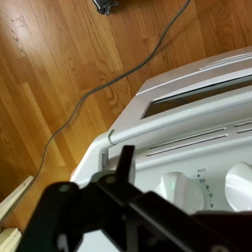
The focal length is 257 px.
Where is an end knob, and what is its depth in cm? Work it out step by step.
Location: (182, 190)
Edge pixels: (161, 177), (204, 206)
Apparent size = √((204 - 161)² + (206 - 177)²) = 52 px
Real size ≈ 4.7 cm
Distance from the camera = focal length · real size / apparent size = 257 · 4.7 / 52 = 23.2 cm
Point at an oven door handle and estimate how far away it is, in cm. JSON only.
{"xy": [243, 102], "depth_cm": 29.2}
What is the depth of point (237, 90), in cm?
30.8
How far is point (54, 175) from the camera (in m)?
1.38
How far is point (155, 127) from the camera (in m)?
0.32
